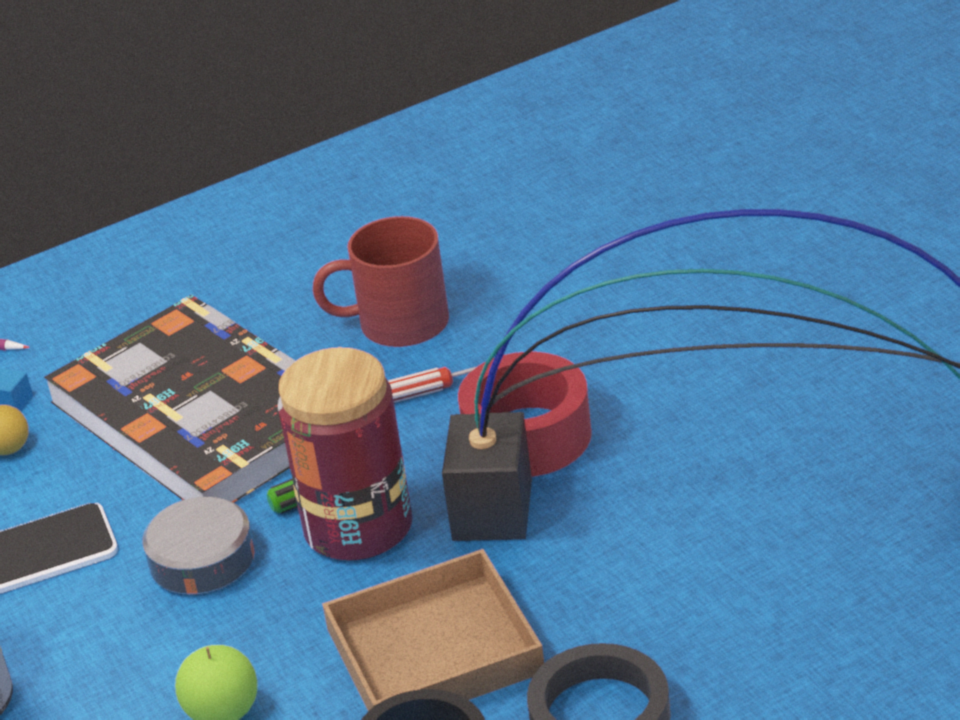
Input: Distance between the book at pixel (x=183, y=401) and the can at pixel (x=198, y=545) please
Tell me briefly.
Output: Looks like 0.2 meters.
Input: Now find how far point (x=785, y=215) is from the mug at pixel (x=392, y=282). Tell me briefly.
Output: approx 0.4 meters
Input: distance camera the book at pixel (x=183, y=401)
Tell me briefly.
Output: Somewhere near 2.0 meters.
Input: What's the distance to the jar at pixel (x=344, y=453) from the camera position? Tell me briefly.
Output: Its depth is about 1.8 meters.
